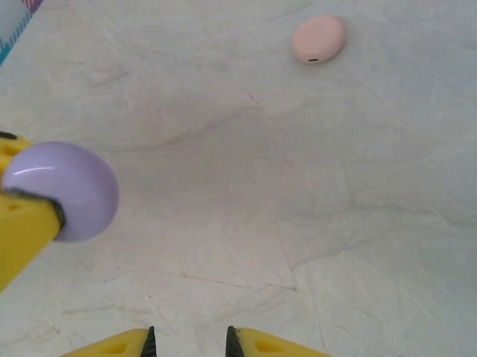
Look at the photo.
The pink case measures 5.0 cm across.
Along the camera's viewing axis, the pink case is 34.9 cm out.
